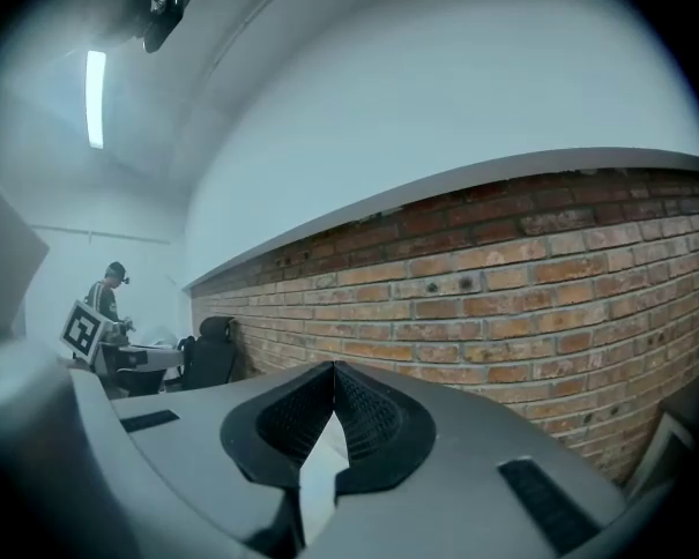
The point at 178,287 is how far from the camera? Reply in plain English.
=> The camera sees the point at 178,287 at a depth of 190.6 centimetres.
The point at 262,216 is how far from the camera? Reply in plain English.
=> The camera sees the point at 262,216 at a depth of 63.1 centimetres.
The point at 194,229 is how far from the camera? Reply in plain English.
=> The camera sees the point at 194,229 at a depth of 146.4 centimetres.
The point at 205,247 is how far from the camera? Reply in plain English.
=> The camera sees the point at 205,247 at a depth of 113.1 centimetres.
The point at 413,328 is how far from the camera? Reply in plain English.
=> The camera sees the point at 413,328 at a depth of 46.3 centimetres.
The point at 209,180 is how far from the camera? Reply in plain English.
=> The camera sees the point at 209,180 at a depth of 127.7 centimetres.
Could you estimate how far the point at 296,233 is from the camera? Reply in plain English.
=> From where the picture was taken, the point at 296,233 is about 58.0 centimetres away.
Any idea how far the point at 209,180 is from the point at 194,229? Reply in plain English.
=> As the crow flies, the point at 209,180 to the point at 194,229 is 56.4 centimetres.
